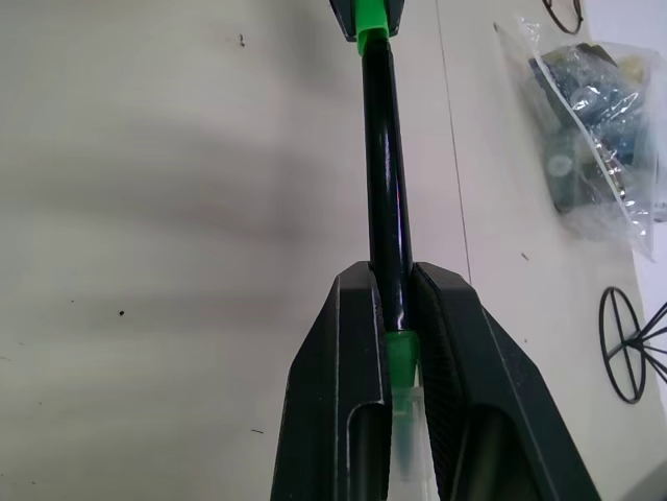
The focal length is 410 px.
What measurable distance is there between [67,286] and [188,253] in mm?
45

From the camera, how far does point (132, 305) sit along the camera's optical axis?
0.489ft

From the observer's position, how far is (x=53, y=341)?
131 millimetres

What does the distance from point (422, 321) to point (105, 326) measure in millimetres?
115

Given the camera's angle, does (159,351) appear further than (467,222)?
No

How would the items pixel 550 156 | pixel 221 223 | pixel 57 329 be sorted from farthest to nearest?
pixel 550 156 → pixel 221 223 → pixel 57 329

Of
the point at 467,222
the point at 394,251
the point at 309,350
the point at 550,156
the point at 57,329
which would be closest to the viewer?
the point at 309,350

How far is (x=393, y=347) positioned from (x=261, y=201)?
0.127m

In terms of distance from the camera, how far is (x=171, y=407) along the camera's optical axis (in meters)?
0.149

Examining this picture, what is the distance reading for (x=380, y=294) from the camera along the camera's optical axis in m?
0.091

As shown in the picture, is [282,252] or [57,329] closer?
[57,329]

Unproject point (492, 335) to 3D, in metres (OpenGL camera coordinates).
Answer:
(0.026, -0.014, -0.067)

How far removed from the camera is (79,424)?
0.431ft

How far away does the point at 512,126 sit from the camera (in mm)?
408

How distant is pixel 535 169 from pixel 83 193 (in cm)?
41.1

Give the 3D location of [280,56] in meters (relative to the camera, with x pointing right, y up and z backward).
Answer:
(-0.027, 0.106, -0.224)

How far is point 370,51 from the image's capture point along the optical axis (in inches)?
4.54

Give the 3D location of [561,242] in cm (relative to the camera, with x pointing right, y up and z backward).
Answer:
(24.4, 0.7, -43.3)

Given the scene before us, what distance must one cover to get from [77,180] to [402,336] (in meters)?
0.129

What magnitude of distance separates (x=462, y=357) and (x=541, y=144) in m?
0.449

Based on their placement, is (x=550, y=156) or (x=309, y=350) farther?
(x=550, y=156)

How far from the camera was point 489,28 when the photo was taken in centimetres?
41.9

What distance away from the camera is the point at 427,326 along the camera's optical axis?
7.7cm
